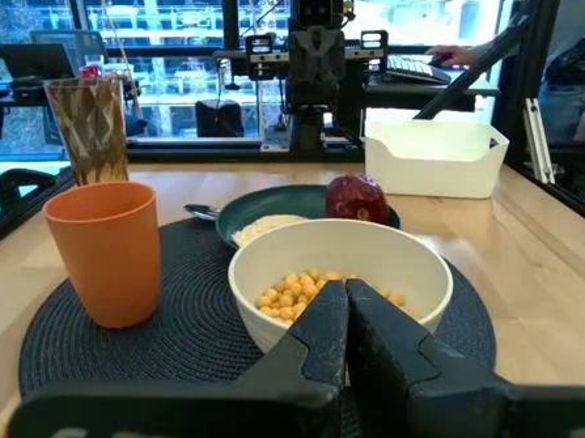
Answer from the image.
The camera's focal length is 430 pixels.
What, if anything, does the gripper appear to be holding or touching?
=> The gripper does not visibly hold any object, although its dark fingers overlap the near rim of the white bowl, so contact with the rim cannot be ruled out.
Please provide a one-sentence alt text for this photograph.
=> A robot gripper reaches towards a table set with tableware and food on a dark round mat.
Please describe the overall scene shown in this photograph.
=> A light wooden table holds a dark round mat with an orange cup, a white bowl of round, yellowish pieces resembling chickpeas, and a green pan. A dark red, rounded item and a pale, flat item are at the pan, while a patterned amber tumbler and a white bin stand nearby. Black robotic equipment and large windows are visible in the background.
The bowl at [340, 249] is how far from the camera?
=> 35.9cm, roughly.
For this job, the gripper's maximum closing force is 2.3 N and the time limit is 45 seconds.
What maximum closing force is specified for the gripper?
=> 2.3 N
